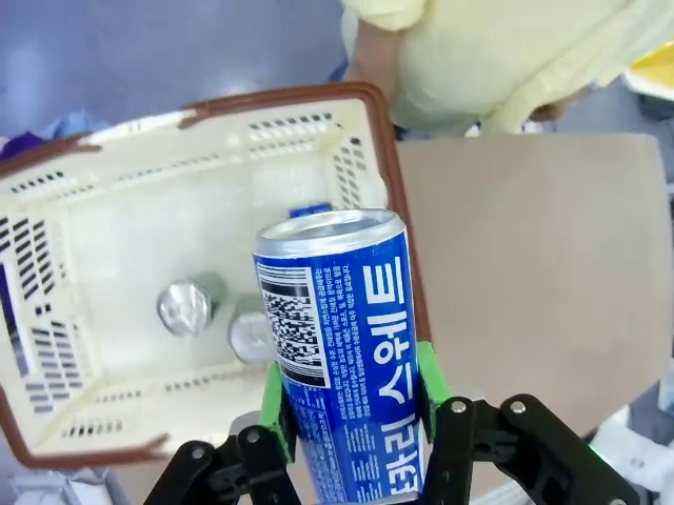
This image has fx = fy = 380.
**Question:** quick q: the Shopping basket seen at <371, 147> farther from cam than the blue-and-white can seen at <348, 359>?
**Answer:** Yes.

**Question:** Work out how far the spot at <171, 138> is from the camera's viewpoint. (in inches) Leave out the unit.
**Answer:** 11.1

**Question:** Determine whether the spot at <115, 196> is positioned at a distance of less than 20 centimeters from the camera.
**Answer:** No.

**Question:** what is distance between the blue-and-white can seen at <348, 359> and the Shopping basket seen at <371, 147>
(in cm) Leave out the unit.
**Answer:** 22.3

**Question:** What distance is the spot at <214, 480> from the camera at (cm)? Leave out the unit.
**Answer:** 9.2

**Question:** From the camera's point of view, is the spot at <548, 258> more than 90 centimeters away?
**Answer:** No.

